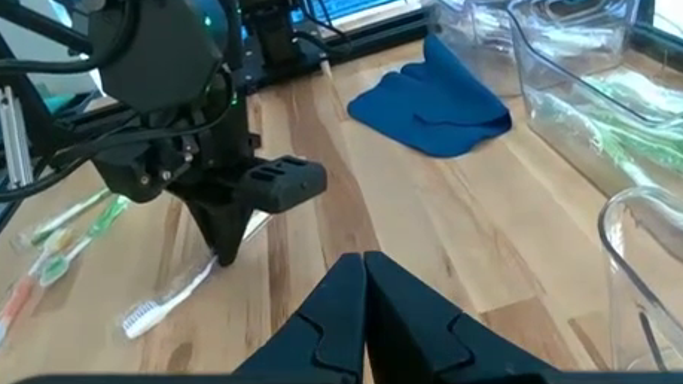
At what distance from the camera does the spot at pixel (x=359, y=37) appear? No need to be exact.
Approximately 28 inches.
Given the spot at pixel (x=436, y=162) and the spot at pixel (x=642, y=164), return the one farther from the camera.
The spot at pixel (x=436, y=162).
What is the range offset of the spot at pixel (x=51, y=268) behind the spot at pixel (x=445, y=347)? No need to be exact.
Approximately 15 inches.
